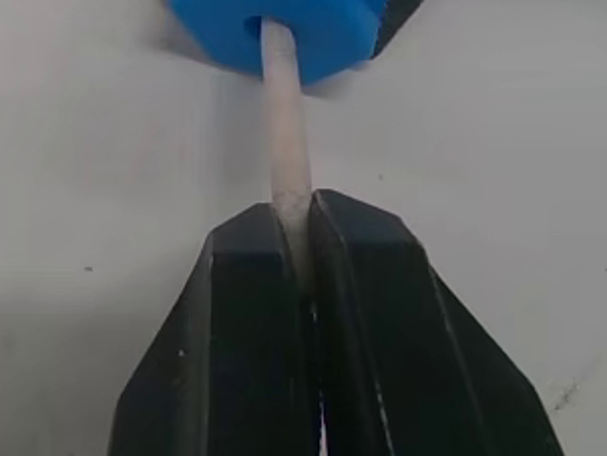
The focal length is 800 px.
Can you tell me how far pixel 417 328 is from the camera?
0.224 feet

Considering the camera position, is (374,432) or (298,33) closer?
(374,432)

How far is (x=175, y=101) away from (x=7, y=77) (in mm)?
27

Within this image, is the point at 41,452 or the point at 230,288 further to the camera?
the point at 41,452

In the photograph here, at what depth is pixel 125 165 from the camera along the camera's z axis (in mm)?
120

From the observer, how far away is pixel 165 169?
121mm

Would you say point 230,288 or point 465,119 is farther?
point 465,119

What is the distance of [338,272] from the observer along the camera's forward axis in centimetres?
7.5

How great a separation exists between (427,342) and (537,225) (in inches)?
2.66

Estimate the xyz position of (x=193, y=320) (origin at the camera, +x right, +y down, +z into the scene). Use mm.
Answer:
(-10, 8, 73)

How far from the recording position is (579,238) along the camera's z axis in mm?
129

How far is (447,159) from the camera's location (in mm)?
130

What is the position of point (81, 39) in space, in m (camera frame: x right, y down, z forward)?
(-0.036, -0.031, 0.124)

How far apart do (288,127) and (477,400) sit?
0.172ft

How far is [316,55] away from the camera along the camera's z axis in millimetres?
119

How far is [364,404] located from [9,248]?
0.225 ft

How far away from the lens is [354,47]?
0.115 meters

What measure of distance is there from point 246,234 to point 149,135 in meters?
0.046

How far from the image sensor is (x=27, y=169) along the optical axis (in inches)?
4.59

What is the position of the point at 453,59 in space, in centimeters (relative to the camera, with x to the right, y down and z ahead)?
(2.5, -2.9, 13.5)

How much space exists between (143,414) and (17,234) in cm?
5.7
